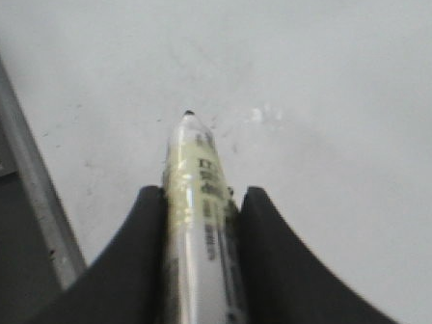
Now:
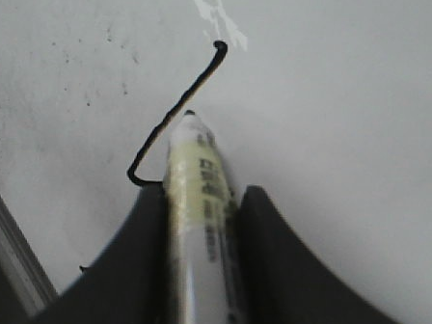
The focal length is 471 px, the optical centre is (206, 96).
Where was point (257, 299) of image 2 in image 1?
on the gripper
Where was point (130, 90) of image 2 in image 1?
[227, 175]
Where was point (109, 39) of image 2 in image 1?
[213, 126]
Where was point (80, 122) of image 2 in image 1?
hidden
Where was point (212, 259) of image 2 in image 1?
moved
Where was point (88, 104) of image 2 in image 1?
hidden
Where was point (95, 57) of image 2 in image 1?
hidden
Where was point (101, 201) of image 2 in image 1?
hidden
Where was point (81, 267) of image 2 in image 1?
out of view
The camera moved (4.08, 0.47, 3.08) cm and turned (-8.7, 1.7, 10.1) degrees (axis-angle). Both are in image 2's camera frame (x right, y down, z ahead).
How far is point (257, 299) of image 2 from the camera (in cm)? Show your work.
Same point in image 1: it moves with the camera, so can't triangulate
Depth ≈ 6.9 cm
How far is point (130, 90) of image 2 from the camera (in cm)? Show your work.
Same point in image 1: (227, 175)
Lens distortion: small
Corrected for the turn = (227, 175) rotated by (8.7, -1.7, -10.1) degrees = (220, 99)
Shift in x = 220 - 130 = 90 px
Pixels from centre = 220 - 206 = 14 px
Depth = (focal length · move right - pixels from centre · move ahead) / shift = (471 · 4.08 - 14 · 3.08) / 90 = (1921.68 - 43.12) / 90 = 1878.56 / 90 = 20.9 cm
